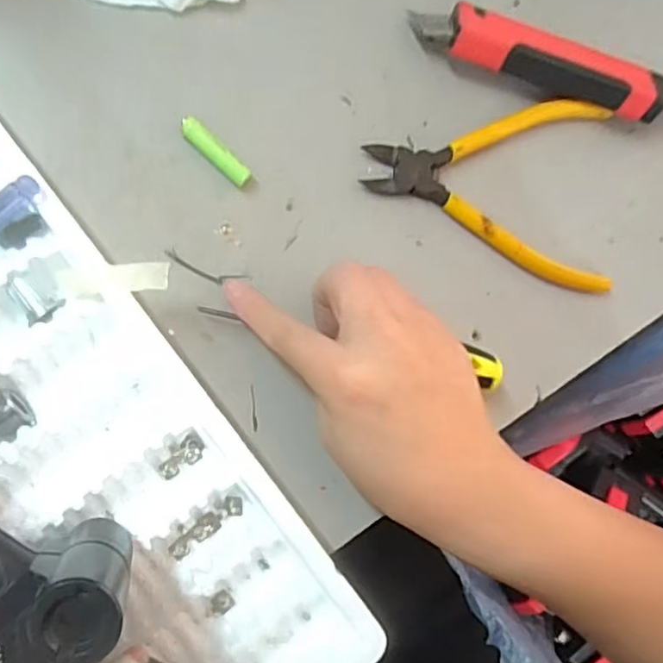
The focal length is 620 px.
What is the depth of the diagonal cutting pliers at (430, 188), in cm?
34.1
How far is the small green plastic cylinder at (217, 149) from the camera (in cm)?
31.9
